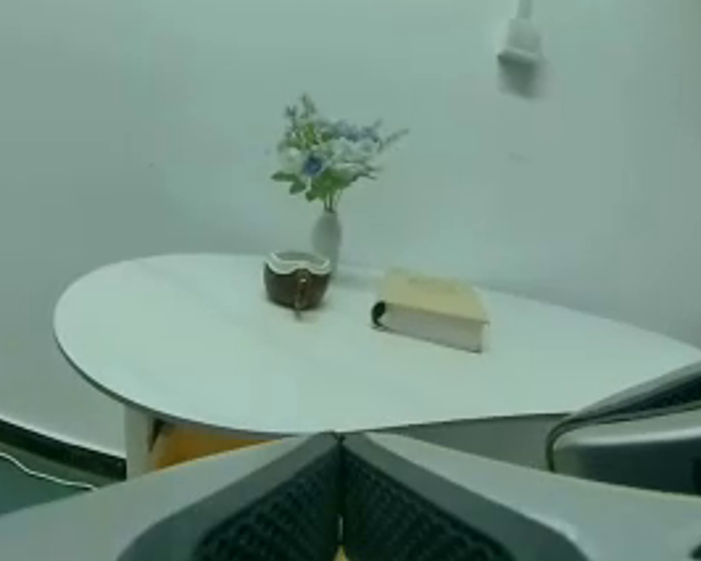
Query: Taking the point at (351,22) as the closer one, how much farther is the point at (573,172)? I need it in millimetres. A rough figure will do.
Result: 133
Query: The point at (127,27) closer than the point at (204,491)?
Result: No
Query: Measured from the camera, is the point at (64,393) farther than the point at (185,520)?
Result: Yes
